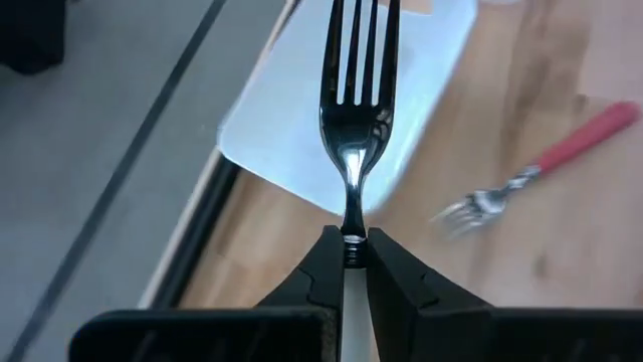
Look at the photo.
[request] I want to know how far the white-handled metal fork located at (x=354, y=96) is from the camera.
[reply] About 11.2 centimetres.
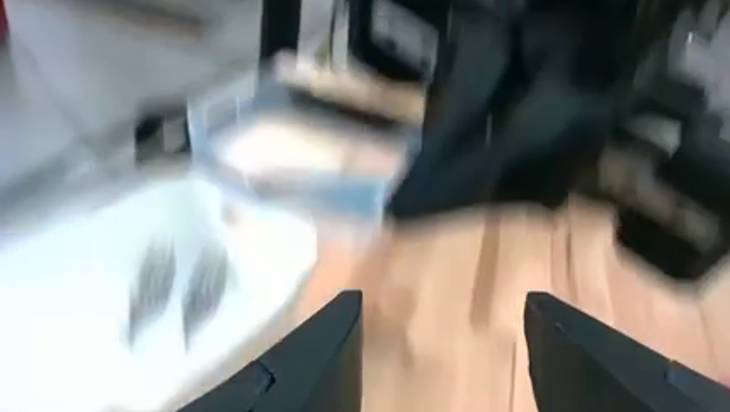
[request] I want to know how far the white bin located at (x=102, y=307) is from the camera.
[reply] About 39.4 centimetres.
